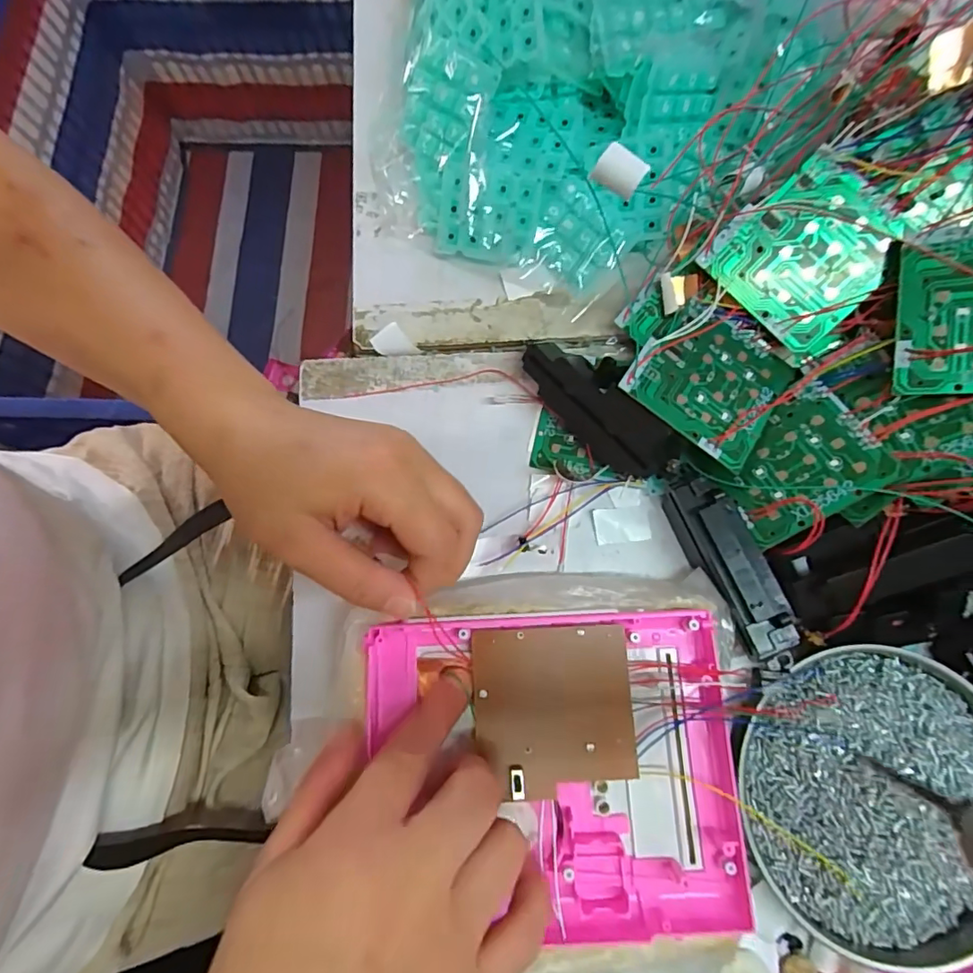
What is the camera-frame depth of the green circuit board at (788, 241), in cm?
26.4
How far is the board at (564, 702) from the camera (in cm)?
24.4
